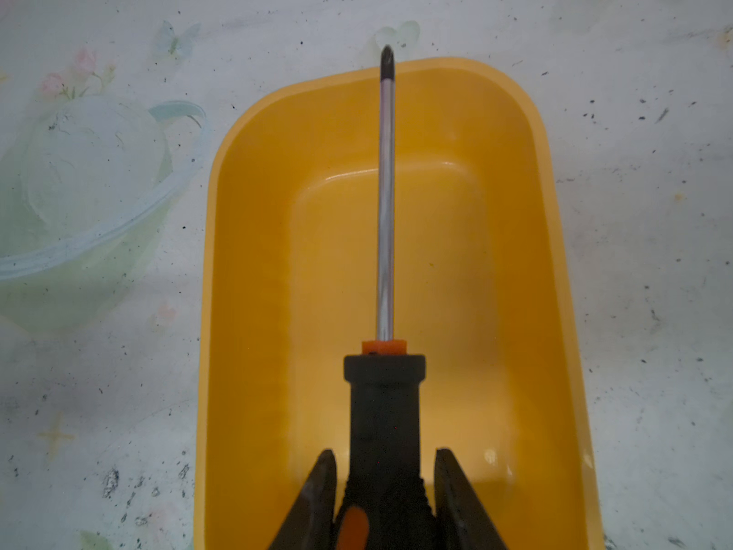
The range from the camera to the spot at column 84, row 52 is 322 mm.
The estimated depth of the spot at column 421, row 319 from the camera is 202 mm.
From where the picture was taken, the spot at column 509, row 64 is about 208 mm away.
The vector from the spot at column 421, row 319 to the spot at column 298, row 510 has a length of 144 mm.
